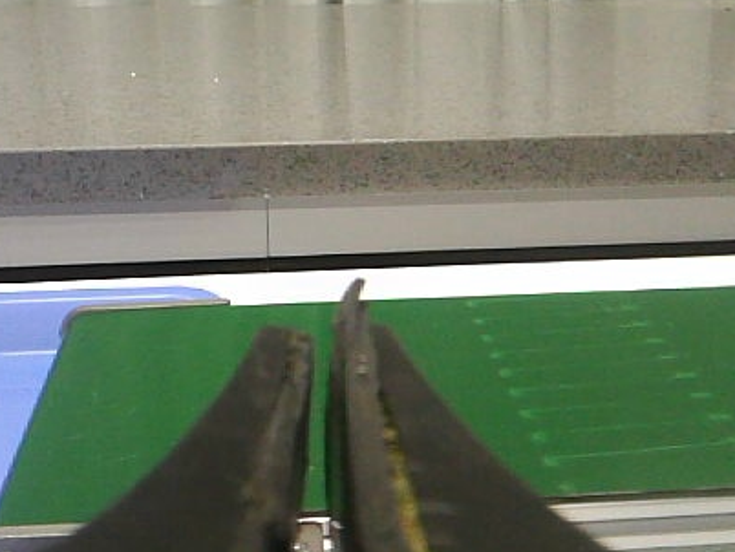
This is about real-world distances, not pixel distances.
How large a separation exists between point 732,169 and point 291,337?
599 millimetres

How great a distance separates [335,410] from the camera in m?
0.11

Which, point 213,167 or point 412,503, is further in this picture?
point 213,167

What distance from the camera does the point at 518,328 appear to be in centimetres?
42.7

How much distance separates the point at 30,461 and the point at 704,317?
304mm

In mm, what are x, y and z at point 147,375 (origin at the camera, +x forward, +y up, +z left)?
(385, -42, 94)

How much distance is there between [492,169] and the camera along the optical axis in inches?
24.41

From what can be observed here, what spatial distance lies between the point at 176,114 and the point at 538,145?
267 mm

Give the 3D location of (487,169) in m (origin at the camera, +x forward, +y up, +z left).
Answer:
(0.620, 0.074, -0.083)

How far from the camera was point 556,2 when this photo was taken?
119.5 cm

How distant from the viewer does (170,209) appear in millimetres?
606

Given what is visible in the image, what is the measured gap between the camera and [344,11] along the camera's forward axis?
3.722ft

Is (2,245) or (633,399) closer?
(633,399)

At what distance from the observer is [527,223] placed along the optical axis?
643mm

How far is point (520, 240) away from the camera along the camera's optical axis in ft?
2.13

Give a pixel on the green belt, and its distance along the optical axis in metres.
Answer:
(618,384), 0.384 metres

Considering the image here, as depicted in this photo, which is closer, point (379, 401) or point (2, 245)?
point (379, 401)

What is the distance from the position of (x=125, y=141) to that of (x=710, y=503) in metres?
0.42
